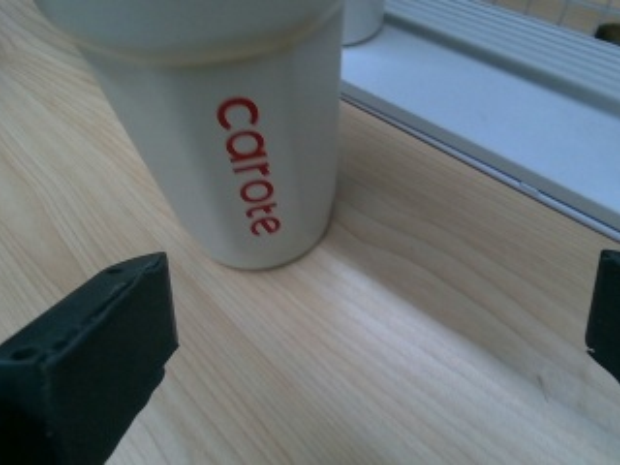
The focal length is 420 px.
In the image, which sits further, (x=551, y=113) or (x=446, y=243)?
(x=551, y=113)

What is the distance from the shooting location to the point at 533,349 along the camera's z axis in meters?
0.162

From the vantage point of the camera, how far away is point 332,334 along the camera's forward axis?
17.2 centimetres

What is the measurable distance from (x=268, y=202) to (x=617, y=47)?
0.276 metres

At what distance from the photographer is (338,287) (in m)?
0.185

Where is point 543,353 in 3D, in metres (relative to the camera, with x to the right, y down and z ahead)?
(0.093, 0.048, 0.161)

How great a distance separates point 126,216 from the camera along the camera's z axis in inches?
8.57

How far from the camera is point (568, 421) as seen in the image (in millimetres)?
145

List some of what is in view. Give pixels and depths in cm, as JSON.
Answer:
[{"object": "tumbler", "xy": [231, 136], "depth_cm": 12.6}]

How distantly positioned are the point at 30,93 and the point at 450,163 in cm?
27.6

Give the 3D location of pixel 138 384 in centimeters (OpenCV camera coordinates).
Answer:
(-2.8, 2.5, 7.2)

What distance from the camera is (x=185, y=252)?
0.201 meters

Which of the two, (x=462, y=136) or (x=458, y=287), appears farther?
(x=462, y=136)

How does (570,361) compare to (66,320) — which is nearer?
(66,320)

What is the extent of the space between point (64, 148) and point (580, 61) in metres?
0.324

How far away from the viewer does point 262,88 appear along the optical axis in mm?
115

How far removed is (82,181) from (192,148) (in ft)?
0.452

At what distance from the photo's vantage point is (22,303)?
19.1 centimetres
